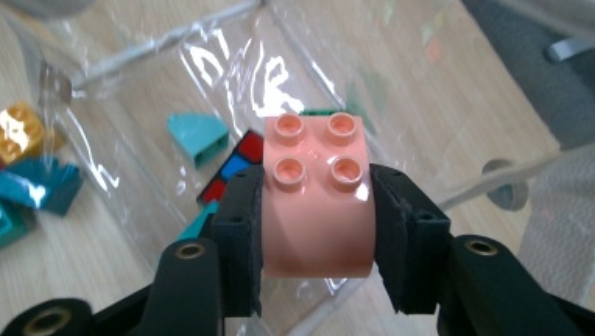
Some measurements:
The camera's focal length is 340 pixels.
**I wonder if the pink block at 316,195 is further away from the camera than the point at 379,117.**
no

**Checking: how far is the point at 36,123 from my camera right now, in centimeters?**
21.2

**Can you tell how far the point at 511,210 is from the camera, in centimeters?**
30.7

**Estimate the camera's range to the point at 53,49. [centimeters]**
24.9

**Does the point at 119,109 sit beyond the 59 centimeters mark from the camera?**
no

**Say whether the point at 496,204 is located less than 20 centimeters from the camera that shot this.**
no

